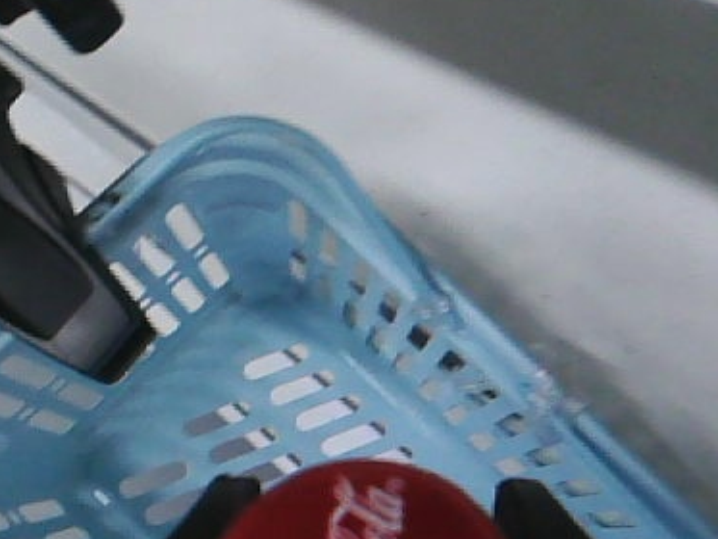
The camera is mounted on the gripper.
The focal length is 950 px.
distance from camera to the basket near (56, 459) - 41.8 cm
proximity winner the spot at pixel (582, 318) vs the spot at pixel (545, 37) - the spot at pixel (582, 318)
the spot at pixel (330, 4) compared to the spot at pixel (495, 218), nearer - the spot at pixel (495, 218)
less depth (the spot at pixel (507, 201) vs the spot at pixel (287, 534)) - the spot at pixel (287, 534)
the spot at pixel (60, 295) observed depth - 25.4 cm
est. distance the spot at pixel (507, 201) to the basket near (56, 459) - 24.4 cm
